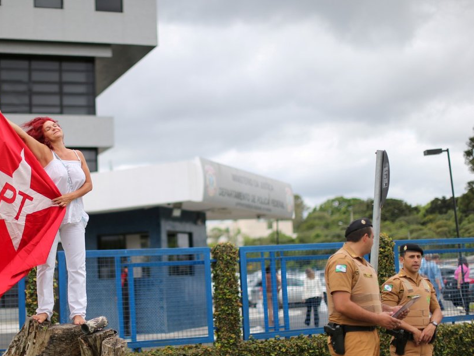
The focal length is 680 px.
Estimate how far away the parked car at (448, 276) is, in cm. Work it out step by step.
Opposite edges: (446, 266), (446, 285)
Actual size: about 33.1 cm
Size in the image = 285 - 266 = 19 px
Distance = focal length * actual size / size in the image = 680 * 33.1 / 19 = 1184.6 cm
